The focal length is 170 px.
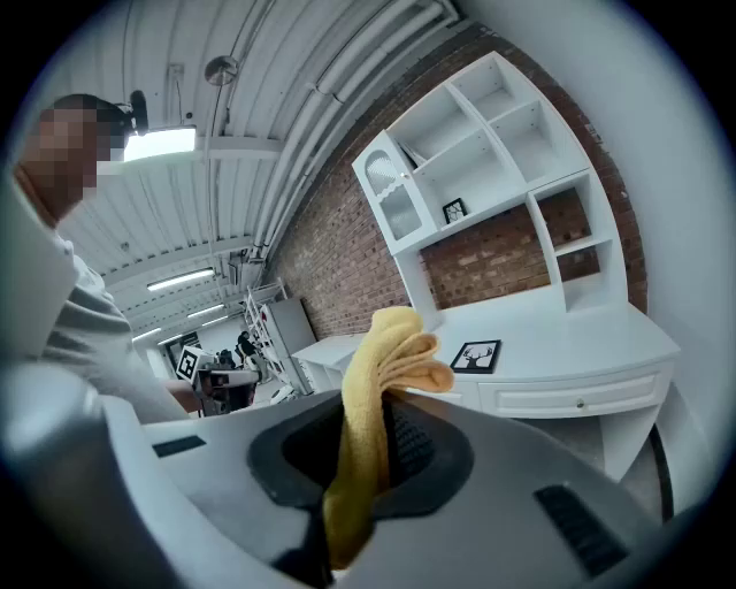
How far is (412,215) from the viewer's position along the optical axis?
798 mm

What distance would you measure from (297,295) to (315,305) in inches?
22.15

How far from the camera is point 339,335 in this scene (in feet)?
7.187

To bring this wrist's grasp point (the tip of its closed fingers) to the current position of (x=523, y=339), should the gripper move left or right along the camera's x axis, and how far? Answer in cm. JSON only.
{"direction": "right", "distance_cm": 56.5}

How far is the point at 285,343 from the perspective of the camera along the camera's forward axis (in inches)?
89.49

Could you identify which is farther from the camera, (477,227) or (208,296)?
(208,296)

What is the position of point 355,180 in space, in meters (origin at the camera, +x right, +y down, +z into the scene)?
(-0.113, -1.022, 1.314)

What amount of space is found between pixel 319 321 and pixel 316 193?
1686mm

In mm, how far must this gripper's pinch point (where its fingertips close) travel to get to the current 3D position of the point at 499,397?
556

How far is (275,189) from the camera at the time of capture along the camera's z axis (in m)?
1.499

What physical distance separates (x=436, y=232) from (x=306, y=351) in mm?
1889

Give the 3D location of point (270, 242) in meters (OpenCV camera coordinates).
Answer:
(-1.571, -0.915, 2.489)

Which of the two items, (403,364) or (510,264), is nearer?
(403,364)

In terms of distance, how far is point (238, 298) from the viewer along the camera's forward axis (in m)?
4.226

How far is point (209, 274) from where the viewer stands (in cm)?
233.8

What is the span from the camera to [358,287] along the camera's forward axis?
1.688 meters

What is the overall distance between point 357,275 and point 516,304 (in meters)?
1.293

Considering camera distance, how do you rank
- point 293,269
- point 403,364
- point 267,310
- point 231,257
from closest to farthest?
point 403,364 → point 267,310 → point 293,269 → point 231,257

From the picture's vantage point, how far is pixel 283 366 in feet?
7.837

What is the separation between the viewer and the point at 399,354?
102mm

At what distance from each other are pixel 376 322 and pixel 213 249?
3.455 meters

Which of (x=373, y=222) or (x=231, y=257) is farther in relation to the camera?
(x=231, y=257)

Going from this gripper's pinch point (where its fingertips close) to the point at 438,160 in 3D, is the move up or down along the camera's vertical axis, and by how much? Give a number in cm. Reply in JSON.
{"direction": "up", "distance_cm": 69.8}

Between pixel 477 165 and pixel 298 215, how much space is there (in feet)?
6.814

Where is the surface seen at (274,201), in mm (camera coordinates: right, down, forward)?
(-1125, -1157, 1753)

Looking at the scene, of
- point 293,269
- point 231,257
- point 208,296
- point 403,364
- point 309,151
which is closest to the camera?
point 403,364

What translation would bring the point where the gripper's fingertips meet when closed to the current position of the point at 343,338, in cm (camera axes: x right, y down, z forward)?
(-28.5, 39.3, 181.5)
